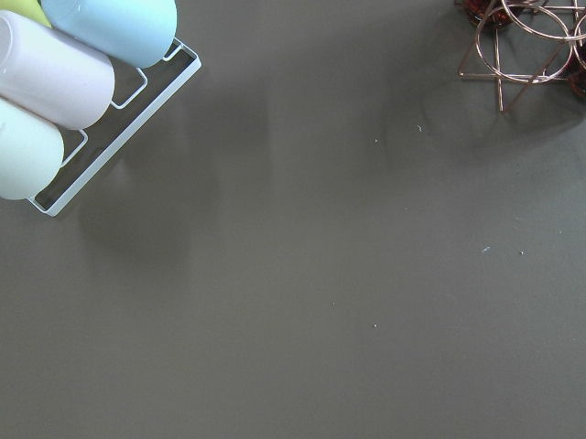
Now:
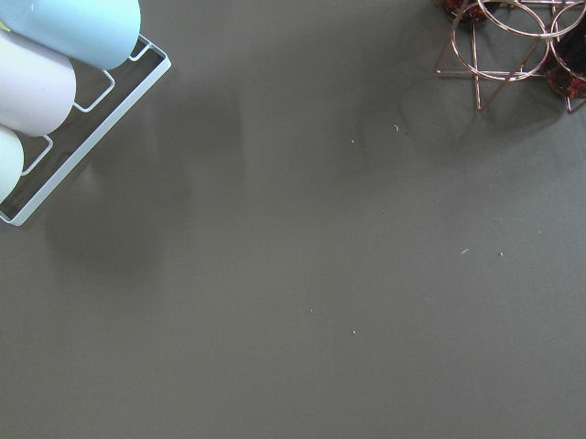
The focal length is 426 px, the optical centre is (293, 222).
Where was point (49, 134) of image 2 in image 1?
[86, 129]
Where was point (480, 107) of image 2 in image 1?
[502, 109]
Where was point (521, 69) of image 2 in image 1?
[543, 73]
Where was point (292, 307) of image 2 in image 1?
[315, 300]
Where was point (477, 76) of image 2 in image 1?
[500, 79]
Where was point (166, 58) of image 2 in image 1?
[196, 58]
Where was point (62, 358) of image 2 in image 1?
[92, 344]
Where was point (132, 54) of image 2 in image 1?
[165, 54]
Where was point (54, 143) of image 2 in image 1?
[89, 137]
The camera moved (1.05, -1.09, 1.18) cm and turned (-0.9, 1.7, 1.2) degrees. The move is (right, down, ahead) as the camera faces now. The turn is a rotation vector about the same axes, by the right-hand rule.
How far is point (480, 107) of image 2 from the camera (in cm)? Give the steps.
Same point in image 1: (502, 109)
Lens distortion: small
Without the rotation = (502, 109) rotated by (0.9, -1.7, -1.2) degrees = (485, 99)
Parallax in y = 99 - 107 = -8 px, too small to triangulate
Estimated depth ≈ 42.6 cm
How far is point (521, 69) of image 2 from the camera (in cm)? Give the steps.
Same point in image 1: (543, 73)
Lens distortion: small
Without the rotation = (543, 73) rotated by (0.9, -1.7, -1.2) degrees = (524, 63)
Parallax in y = 63 - 69 = -6 px, too small to triangulate
Estimated depth ≈ 43.3 cm
